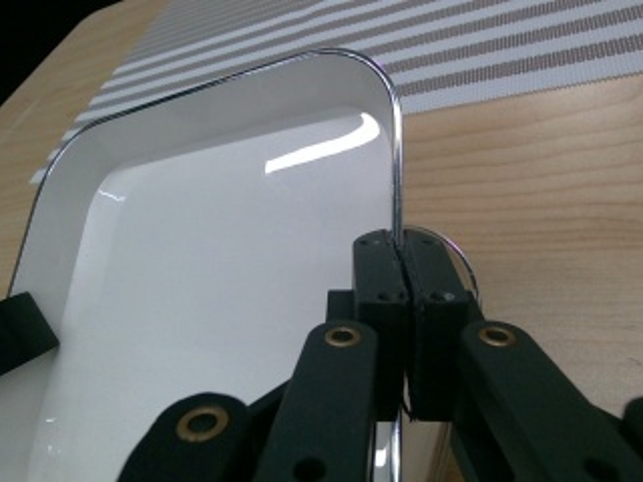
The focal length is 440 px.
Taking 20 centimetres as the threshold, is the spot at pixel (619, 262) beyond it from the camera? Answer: No
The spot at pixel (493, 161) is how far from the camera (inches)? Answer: About 7.0 inches
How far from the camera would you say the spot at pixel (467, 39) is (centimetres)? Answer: About 23.3 centimetres
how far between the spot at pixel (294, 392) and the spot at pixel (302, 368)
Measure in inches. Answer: About 0.2 inches
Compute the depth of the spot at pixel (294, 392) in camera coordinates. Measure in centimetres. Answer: About 5.7 centimetres
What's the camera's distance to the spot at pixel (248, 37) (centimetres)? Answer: About 35.5 centimetres
